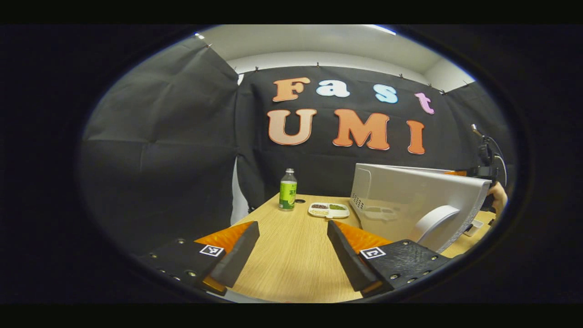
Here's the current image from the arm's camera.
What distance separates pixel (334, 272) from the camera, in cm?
21

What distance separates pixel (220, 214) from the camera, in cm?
87

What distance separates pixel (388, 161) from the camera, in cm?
80

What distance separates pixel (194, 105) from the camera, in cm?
58

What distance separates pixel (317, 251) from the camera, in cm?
29

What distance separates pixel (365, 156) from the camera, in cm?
83

